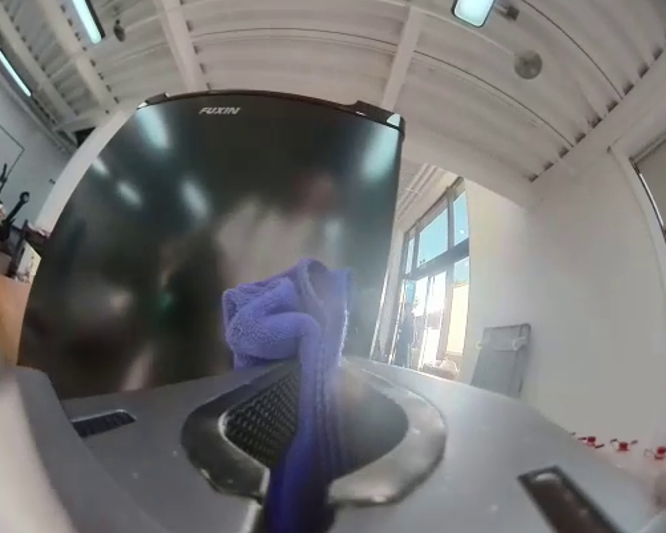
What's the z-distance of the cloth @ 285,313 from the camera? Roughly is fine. about 0.10 metres
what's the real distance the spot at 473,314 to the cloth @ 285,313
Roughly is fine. about 3.11 metres
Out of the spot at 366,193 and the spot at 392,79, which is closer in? the spot at 366,193
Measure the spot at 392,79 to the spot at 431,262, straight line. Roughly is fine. about 4.25 metres
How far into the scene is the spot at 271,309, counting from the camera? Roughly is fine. about 0.10 metres
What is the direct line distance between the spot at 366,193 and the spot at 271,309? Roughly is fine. about 0.12 metres
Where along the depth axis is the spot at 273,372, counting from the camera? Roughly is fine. about 0.08 metres
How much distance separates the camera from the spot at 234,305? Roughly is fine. about 0.11 metres
